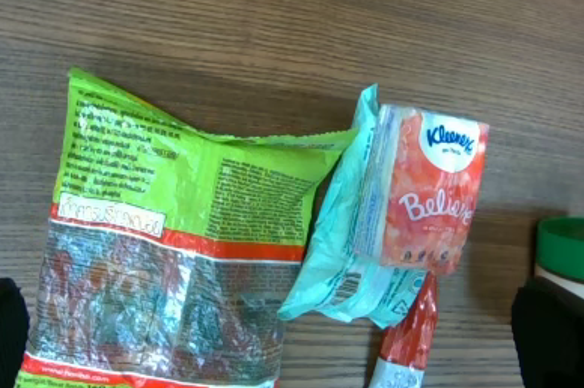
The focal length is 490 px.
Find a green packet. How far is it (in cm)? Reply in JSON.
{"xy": [182, 203], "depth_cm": 23.0}
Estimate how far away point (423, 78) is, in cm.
29.4
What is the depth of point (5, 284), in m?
0.089
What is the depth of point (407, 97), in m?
0.292
